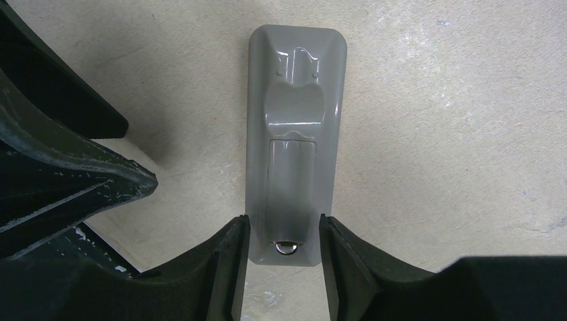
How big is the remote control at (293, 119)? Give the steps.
Actual span: about 12.8 cm
Endpoints: (286, 265), (299, 27)
Apparent span = sqrt((299 - 286)^2 + (265 - 27)^2) = 238 px
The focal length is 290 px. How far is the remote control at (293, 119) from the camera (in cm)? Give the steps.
Distance from the camera = focal length * actual span / apparent span = 290 * 12.8 / 238 = 15.6 cm
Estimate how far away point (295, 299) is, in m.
0.198
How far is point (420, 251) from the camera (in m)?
0.190
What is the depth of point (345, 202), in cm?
18.0
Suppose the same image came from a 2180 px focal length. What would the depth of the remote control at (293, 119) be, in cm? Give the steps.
Distance from the camera = focal length * actual span / apparent span = 2180 * 12.8 / 238 = 117.2 cm
